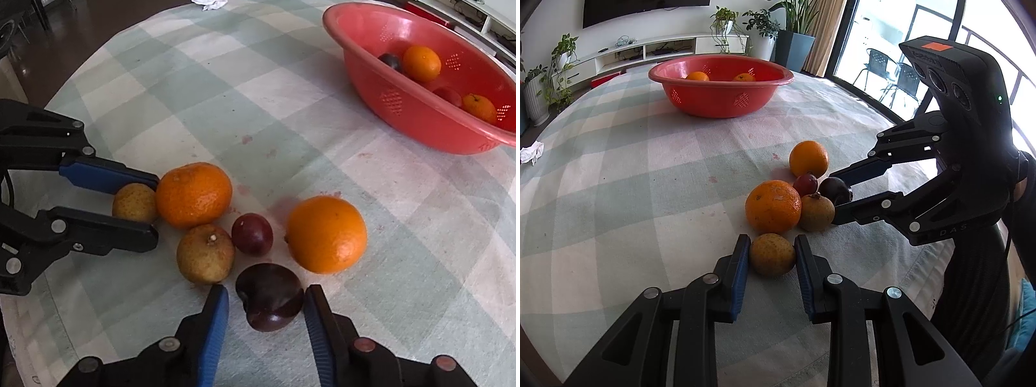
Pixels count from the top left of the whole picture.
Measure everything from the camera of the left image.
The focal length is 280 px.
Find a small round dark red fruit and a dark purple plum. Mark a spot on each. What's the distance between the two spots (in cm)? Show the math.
Small round dark red fruit: pixel (251, 234), depth ≈ 12.6 cm
Dark purple plum: pixel (269, 296), depth ≈ 10.9 cm
Difference in the image plane ≈ 2.5 cm
Depth difference = 12.6 - 10.9 = 1.7 cm
Distance = sqrt(difference in the image plane^2 + depth difference^2) = sqrt(2.5^2 + 1.7^2) = 3.0 cm
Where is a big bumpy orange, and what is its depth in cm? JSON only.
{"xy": [194, 195], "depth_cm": 12.1}
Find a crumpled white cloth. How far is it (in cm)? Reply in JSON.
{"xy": [209, 0], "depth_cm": 28.2}
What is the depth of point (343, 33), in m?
0.144
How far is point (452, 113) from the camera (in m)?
0.112
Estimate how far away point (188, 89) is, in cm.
20.3
